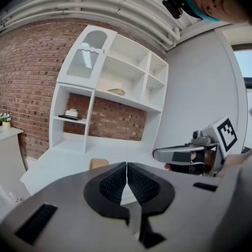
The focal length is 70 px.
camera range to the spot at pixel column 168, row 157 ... 0.13 m
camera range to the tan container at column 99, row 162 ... 0.47 m
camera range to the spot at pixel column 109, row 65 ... 0.61 m
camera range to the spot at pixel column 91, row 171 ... 0.07 m
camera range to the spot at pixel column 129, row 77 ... 0.80 m
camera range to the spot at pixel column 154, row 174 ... 0.06 m
